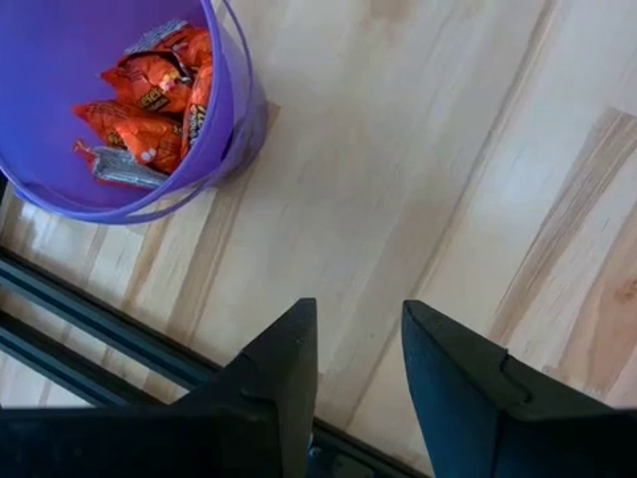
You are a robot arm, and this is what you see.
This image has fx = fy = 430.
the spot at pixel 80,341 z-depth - 37 centimeters
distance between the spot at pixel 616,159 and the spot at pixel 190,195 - 26 centimeters
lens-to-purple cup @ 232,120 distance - 23 centimeters
